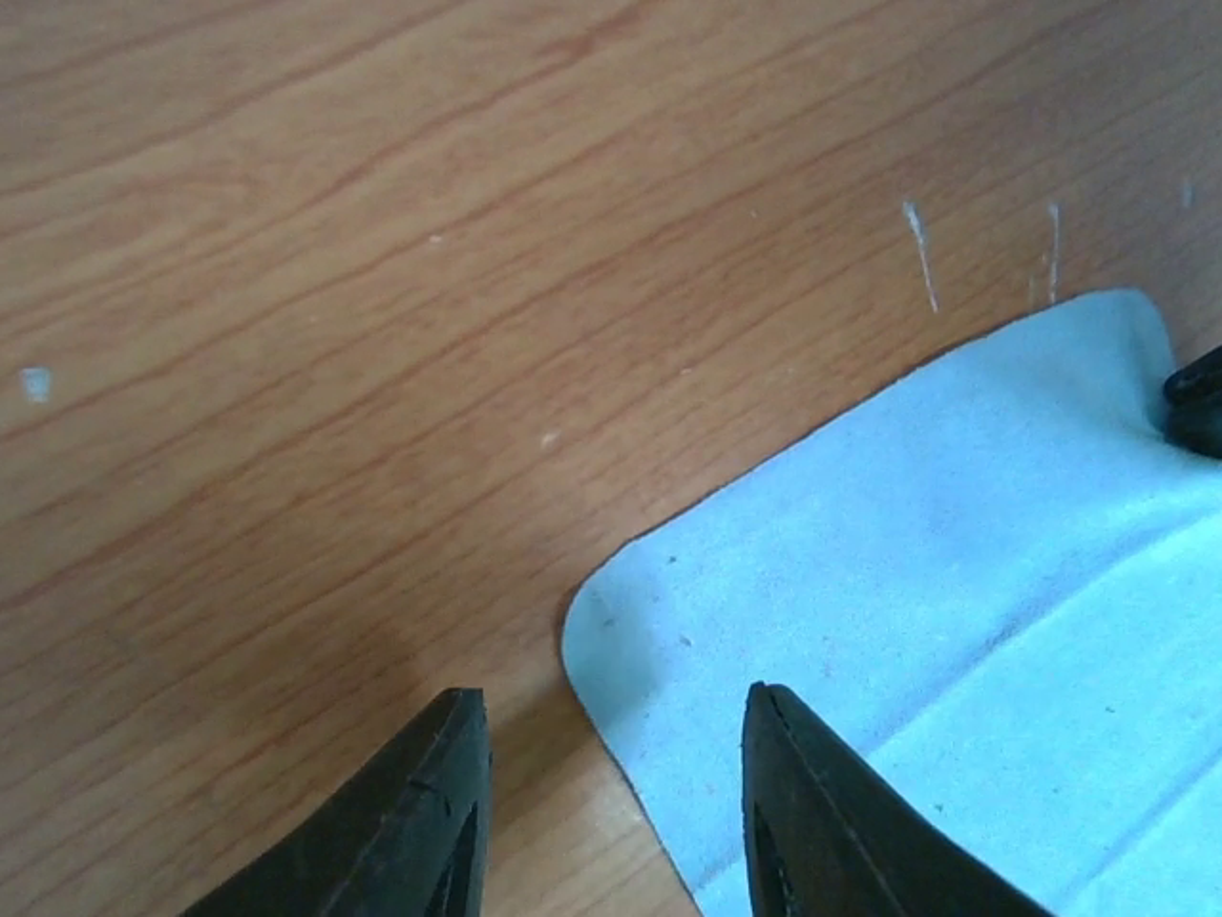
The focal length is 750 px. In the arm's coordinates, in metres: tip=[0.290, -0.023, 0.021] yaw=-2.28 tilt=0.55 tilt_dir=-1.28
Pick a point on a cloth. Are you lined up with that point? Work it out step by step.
Cloth: at (917, 556)
Going straight down, the gripper lands at: (585, 704)
Offset right in the picture ~ 0.057 m
Offset up in the picture ~ 0.019 m
Picture right, in the arm's axes = (cos(yaw), sin(yaw)) = (cos(-2.28), sin(-2.28)) = (-0.651, -0.759)
Picture up, in the arm's axes = (-sin(yaw), cos(yaw)) = (0.759, -0.651)
Move = offset right * picture right + offset up * picture up = 0.057 * (-0.651, -0.759) + 0.019 * (0.759, -0.651) = (-0.023, -0.056) m
Target = tip + move = (0.290, -0.023) + (-0.023, -0.056) = (0.267, -0.079) m
Length of the move = sqrt((-0.023)**2 + (-0.056)**2) = 0.061 m
Lined up (within 0.02 m)? 0.061 >= 0.02, so no
